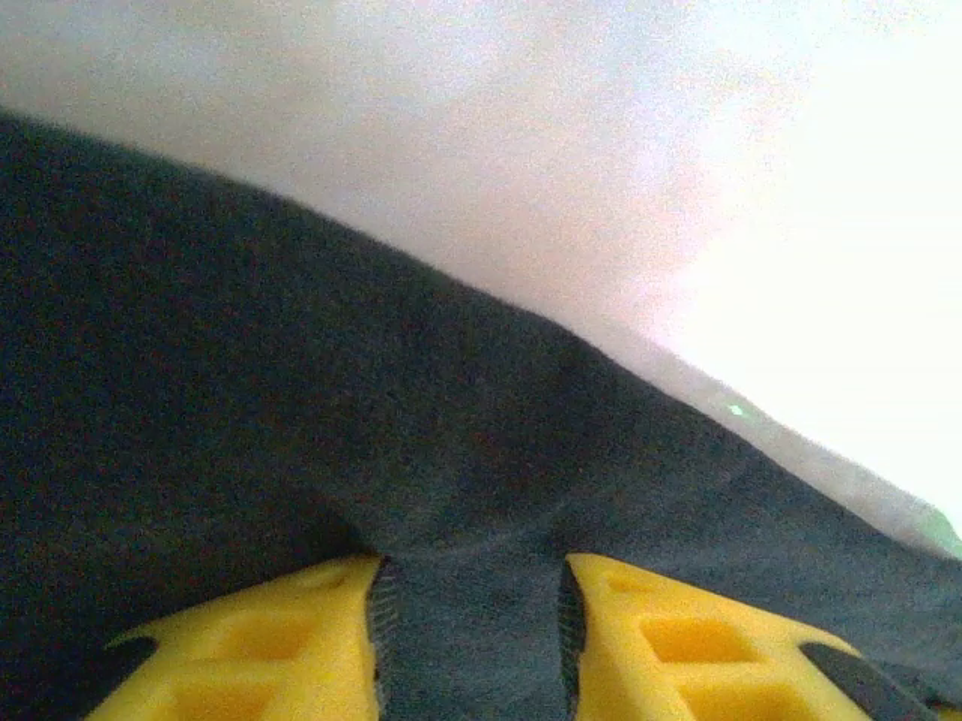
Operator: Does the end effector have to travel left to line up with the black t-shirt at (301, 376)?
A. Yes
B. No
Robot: A.
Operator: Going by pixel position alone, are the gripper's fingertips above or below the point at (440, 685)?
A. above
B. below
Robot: A.
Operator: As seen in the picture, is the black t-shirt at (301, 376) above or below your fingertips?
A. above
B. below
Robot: A.
